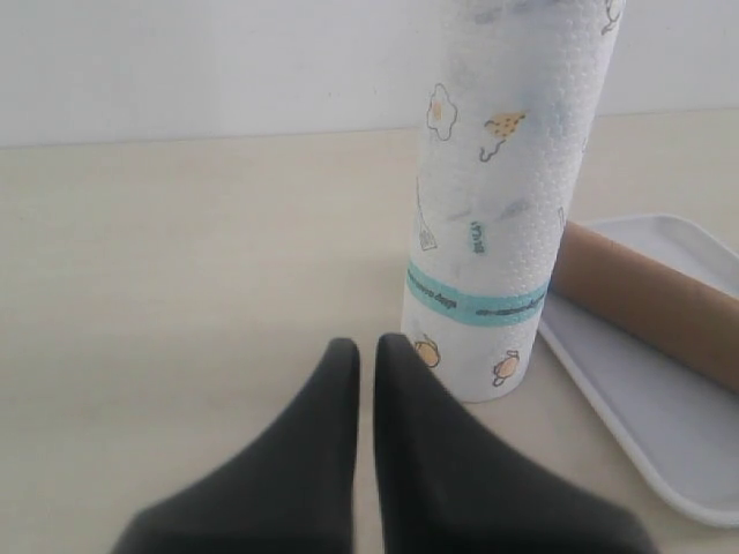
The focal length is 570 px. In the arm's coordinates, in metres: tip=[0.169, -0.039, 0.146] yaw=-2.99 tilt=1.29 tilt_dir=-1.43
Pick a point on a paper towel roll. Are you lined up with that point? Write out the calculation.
Paper towel roll: pixel (501, 195)
Where the gripper would land if it went straight down: below the picture
Offset right in the picture ≈ 0.061 m
Offset up in the picture ≈ 0.150 m
Picture right, in the arm's axes = (cos(yaw), sin(yaw)) = (cos(-2.99), sin(-2.99)) = (-0.989, -0.151)
Picture up, in the arm's axes = (-sin(yaw), cos(yaw)) = (0.151, -0.989)
Move = offset right × picture right + offset up × picture up = 0.061 × (-0.989, -0.151) + 0.150 × (0.151, -0.989) = (-0.038, -0.158) m
Goal = tip + move = (0.169, -0.039) + (-0.038, -0.158) = (0.131, -0.197) m
Distance to move = √((-0.038)² + (-0.158)²) = 0.163 m
Lined up (within 0.02 m)? 0.163 ≥ 0.02, so no
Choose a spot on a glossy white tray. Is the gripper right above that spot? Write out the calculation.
Glossy white tray: pixel (648, 427)
Where the gripper would land if it went straight down: below the picture
Offset right in the picture ≈ 0.163 m
Offset up in the picture ≈ 0.124 m
Picture right, in the arm's axes = (cos(yaw), sin(yaw)) = (cos(-2.99), sin(-2.99)) = (-0.989, -0.151)
Picture up, in the arm's axes = (-sin(yaw), cos(yaw)) = (0.151, -0.989)
Move = offset right × picture right + offset up × picture up = 0.163 × (-0.989, -0.151) + 0.124 × (0.151, -0.989) = (-0.142, -0.147) m
Goal = tip + move = (0.169, -0.039) + (-0.142, -0.147) = (0.027, -0.186) m
Distance to move = √((-0.142)² + (-0.147)²) = 0.204 m
Lined up (within 0.02 m)? 0.204 ≥ 0.02, so no
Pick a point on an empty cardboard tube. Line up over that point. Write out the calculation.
Empty cardboard tube: pixel (641, 301)
Where the gripper would land if it went straight down: below the picture
Offset right in the picture ≈ 0.176 m
Offset up in the picture ≈ 0.195 m
Picture right, in the arm's axes = (cos(yaw), sin(yaw)) = (cos(-2.99), sin(-2.99)) = (-0.989, -0.151)
Picture up, in the arm's axes = (-sin(yaw), cos(yaw)) = (0.151, -0.989)
Move = offset right × picture right + offset up × picture up = 0.176 × (-0.989, -0.151) + 0.195 × (0.151, -0.989) = (-0.145, -0.219) m
Goal = tip + move = (0.169, -0.039) + (-0.145, -0.219) = (0.024, -0.258) m
Distance to move = √((-0.145)² + (-0.219)²) = 0.263 m
Lined up before the move (within 0.02 m)? 0.263 ≥ 0.02, so no
